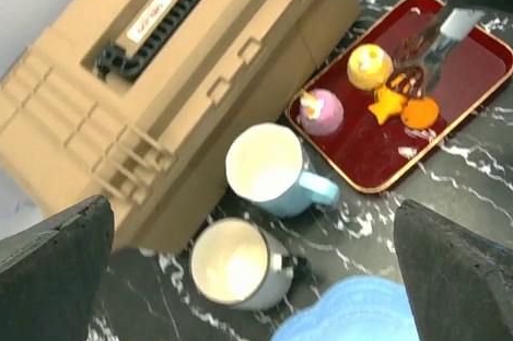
The horizontal offset in the image from the tool tip to the pink cake is 3.0 inches right.
The horizontal offset in the image from the tool tip to the red tray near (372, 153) is 5.4 inches right.
Along the tool axis, the pink cake sits beyond the tool tip by 12.3 inches.
Along the gripper's pointing direction, the red tray lies ahead of the fingertips by 10.7 inches.
